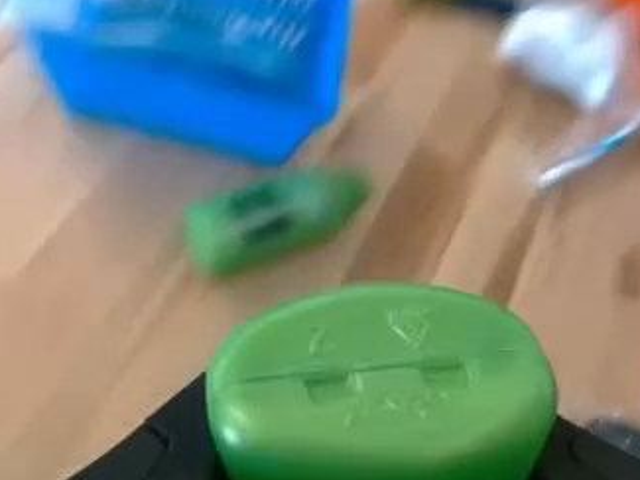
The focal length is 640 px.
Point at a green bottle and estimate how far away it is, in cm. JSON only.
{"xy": [381, 431], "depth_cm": 6.4}
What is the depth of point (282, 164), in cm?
36.6
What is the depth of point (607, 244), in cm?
39.8
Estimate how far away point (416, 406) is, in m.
0.066
